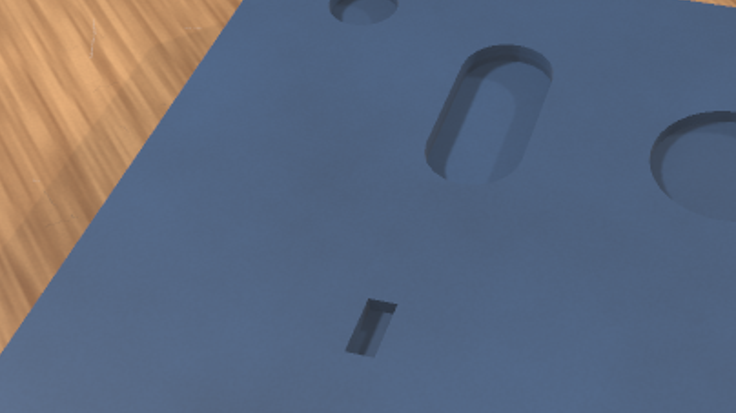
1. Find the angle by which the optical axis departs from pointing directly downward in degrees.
45
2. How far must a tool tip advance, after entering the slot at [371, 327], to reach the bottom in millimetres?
3
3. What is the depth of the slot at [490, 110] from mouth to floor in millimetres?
5
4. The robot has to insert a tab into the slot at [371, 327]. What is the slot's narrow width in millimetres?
6
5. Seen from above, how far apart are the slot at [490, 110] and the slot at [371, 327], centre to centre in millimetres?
66
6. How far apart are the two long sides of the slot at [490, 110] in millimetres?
21
